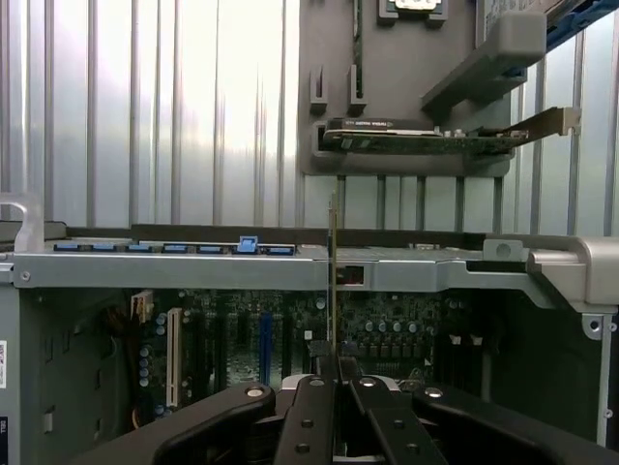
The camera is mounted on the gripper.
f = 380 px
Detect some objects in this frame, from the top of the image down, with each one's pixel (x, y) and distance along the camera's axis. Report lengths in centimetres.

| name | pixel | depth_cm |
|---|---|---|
| gray plastic holder | [386, 16] | 35.0 |
| gray plastic holder | [516, 40] | 23.0 |
| gray plastic holder | [318, 89] | 34.5 |
| gray plastic holder | [357, 105] | 34.2 |
| gray plastic holder | [323, 162] | 36.0 |
| green motherboard | [194, 345] | 34.7 |

